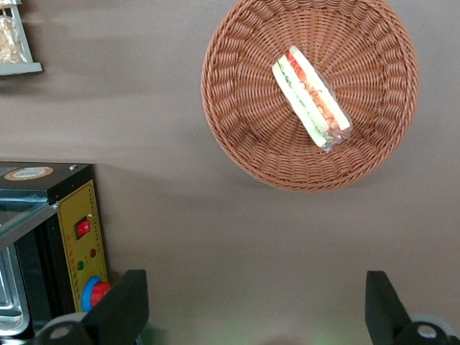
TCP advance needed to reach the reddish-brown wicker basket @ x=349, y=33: 15.1 inches.
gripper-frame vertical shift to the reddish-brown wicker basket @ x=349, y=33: Up: 6.5 inches.
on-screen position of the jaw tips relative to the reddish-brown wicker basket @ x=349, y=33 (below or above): Below.
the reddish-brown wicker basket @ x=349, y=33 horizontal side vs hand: Right.
